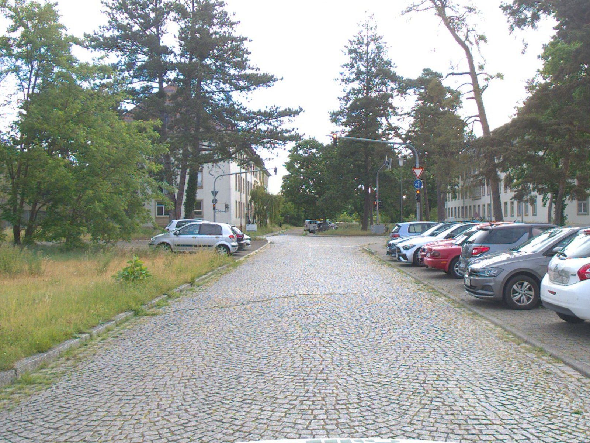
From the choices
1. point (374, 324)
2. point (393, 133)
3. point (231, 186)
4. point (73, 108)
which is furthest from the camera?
point (231, 186)

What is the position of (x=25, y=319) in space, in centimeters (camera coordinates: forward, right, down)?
(822, -363, 127)

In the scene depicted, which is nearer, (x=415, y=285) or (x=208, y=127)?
(x=415, y=285)

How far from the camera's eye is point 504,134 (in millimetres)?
27054

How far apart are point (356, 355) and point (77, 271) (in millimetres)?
12937

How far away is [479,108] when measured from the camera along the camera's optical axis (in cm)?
4382

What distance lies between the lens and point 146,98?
44.4 m

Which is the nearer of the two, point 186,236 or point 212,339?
point 212,339

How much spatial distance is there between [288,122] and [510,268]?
128ft

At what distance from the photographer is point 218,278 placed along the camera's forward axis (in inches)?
694

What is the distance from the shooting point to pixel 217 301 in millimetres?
12125

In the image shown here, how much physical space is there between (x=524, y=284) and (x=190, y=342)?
6.06 meters

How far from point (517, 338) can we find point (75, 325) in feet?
20.3

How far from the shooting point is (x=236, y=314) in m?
10.2

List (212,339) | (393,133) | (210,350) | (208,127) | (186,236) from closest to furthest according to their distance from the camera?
1. (210,350)
2. (212,339)
3. (186,236)
4. (208,127)
5. (393,133)

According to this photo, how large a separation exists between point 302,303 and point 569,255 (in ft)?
15.9

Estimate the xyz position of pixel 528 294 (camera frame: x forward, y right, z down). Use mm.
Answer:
(10554, 4207, 1247)

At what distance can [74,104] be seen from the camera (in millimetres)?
26373

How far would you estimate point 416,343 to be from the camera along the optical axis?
744cm

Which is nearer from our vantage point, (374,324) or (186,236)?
(374,324)

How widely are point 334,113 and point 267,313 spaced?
62868 mm

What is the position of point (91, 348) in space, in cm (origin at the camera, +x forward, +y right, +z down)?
(795, -266, 158)

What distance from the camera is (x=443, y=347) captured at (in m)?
7.29
